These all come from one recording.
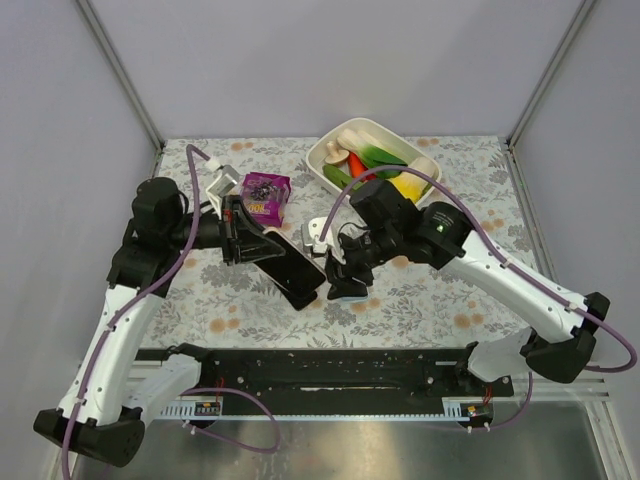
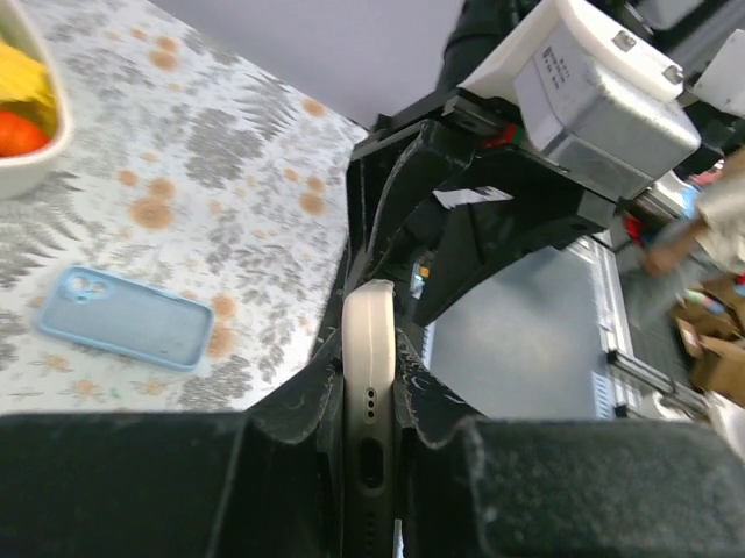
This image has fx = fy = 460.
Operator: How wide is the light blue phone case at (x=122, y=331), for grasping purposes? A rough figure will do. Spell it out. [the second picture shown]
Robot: three inches
